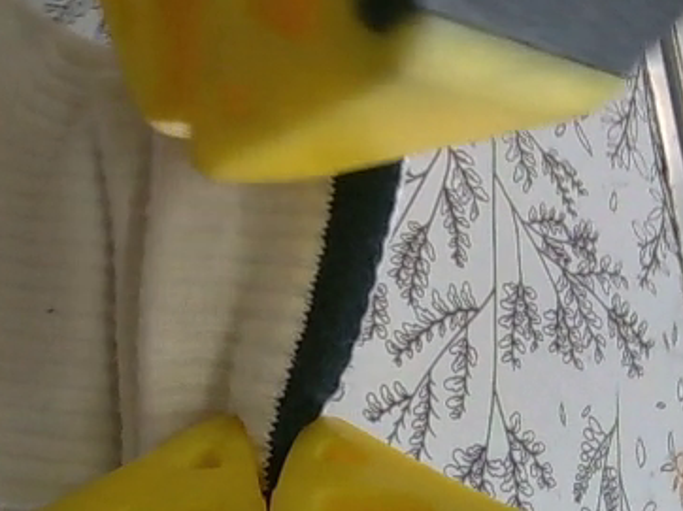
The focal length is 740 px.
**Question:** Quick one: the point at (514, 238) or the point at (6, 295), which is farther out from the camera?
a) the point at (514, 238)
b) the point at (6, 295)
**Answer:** a) the point at (514, 238)

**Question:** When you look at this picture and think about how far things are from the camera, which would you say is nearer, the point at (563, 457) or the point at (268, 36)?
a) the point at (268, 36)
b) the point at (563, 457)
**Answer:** a) the point at (268, 36)

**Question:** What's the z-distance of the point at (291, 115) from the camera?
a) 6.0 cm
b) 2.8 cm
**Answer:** a) 6.0 cm

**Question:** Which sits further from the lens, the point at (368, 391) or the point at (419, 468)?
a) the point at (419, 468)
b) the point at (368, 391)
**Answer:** b) the point at (368, 391)

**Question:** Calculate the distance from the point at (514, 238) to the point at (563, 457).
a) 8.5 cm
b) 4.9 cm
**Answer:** b) 4.9 cm

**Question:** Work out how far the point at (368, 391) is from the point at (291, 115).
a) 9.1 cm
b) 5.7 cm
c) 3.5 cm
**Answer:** a) 9.1 cm

